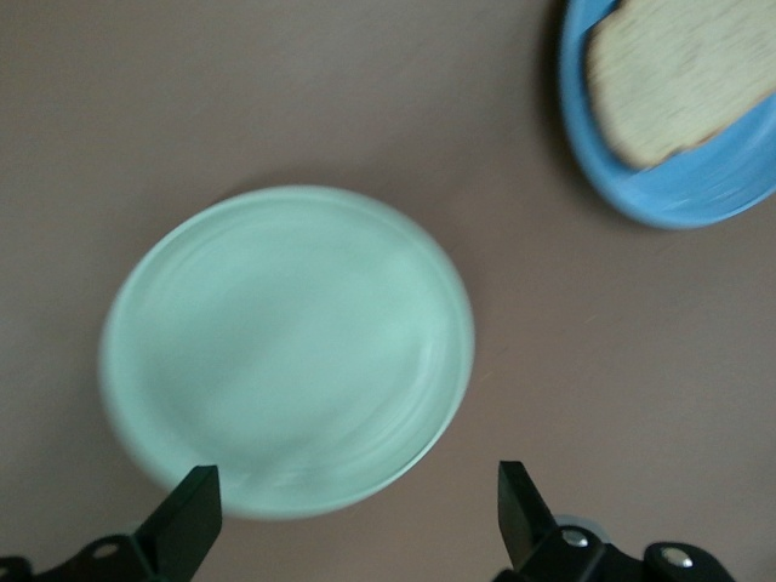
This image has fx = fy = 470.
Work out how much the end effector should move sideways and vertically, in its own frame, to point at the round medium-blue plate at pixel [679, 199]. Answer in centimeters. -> The sideways and vertical offset from the gripper's axis to the round medium-blue plate at pixel [679, 199] is 19.6 centimeters to the right and 11.2 centimeters up.
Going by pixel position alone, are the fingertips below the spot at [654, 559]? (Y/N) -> N.
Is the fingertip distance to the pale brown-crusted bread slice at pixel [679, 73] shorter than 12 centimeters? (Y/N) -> N.
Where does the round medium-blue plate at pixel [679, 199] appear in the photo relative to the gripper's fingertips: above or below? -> In the photo, the round medium-blue plate at pixel [679, 199] is above the gripper's fingertips.
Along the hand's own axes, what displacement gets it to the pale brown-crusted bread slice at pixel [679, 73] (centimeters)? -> The gripper should go 16.8 centimeters to the right, 17.6 centimeters up and 10.7 centimeters forward.
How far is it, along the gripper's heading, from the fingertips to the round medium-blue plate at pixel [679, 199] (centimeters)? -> The round medium-blue plate at pixel [679, 199]: 14.7 centimeters.
